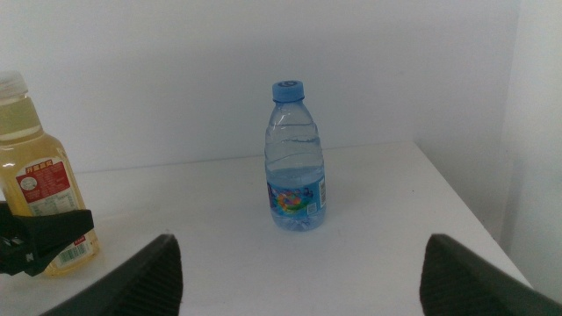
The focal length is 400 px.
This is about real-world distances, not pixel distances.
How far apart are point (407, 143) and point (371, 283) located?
34.1cm

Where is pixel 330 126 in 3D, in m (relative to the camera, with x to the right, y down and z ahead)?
(0.081, -0.050, 0.645)

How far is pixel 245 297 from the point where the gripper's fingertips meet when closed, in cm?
26.6

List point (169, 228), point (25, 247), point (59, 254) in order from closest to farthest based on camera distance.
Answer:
1. point (25, 247)
2. point (59, 254)
3. point (169, 228)

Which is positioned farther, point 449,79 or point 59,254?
point 449,79

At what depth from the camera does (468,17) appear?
0.563 metres

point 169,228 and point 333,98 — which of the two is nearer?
point 169,228

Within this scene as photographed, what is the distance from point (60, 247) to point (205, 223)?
6.39 inches

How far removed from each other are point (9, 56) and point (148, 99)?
208 millimetres

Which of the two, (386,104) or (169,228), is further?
(386,104)

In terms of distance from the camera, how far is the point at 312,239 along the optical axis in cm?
43.4

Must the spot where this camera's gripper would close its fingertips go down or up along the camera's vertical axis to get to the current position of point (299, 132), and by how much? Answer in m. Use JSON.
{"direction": "up", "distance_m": 0.057}

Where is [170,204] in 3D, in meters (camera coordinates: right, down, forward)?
(-0.149, 0.064, 0.540)

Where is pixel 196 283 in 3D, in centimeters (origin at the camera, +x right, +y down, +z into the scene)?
(-8.2, 12.3, 38.7)

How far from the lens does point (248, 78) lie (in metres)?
0.609

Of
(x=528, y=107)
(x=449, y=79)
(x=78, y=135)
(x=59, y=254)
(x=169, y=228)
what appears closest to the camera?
(x=59, y=254)

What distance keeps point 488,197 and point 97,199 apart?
0.638m

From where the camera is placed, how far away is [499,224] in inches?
26.86

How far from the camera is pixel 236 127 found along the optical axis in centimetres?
64.8

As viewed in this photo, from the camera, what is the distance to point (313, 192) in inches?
16.80

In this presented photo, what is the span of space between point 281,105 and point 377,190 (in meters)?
0.197

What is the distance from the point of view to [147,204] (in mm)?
549

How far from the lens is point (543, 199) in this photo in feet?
1.803

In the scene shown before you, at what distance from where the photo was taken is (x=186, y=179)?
0.612 m

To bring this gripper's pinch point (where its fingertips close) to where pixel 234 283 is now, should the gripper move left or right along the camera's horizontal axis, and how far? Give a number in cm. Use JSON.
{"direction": "left", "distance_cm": 5.1}

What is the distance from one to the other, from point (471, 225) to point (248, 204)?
0.860ft

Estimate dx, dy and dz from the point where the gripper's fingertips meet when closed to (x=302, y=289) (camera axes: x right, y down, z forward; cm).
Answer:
(1.3, 9.0, 24.8)
